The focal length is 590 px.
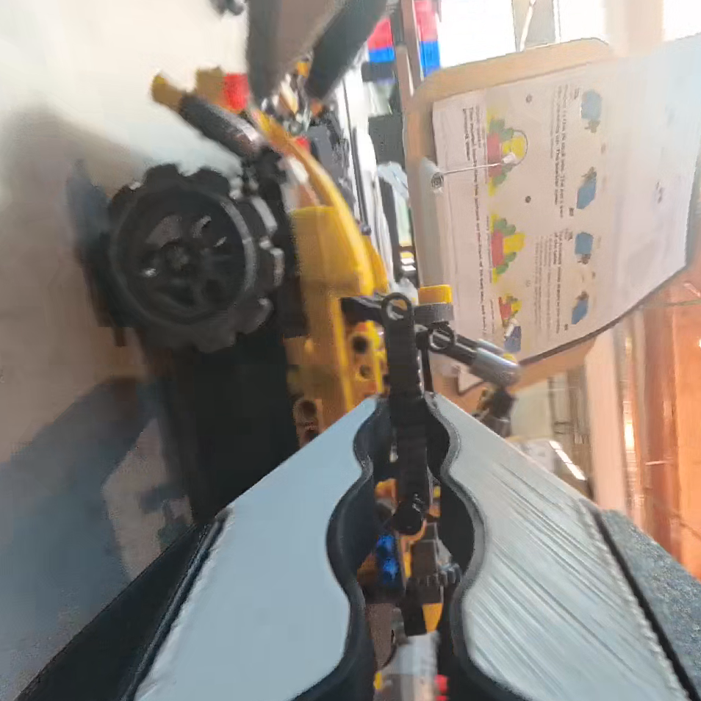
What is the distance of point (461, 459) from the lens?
107 mm

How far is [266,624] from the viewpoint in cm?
7.3

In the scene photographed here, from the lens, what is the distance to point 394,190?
0.744 metres

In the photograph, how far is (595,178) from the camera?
633 mm

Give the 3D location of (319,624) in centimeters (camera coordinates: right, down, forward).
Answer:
(-0.4, 3.6, 7.2)

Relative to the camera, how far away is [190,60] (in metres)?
0.226

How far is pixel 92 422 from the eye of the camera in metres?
0.132

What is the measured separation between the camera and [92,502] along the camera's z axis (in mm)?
126

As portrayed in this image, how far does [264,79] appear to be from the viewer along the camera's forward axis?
12.7cm

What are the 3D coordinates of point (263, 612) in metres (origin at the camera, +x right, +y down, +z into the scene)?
(-0.011, 0.035, 0.075)

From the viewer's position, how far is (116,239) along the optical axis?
0.454ft
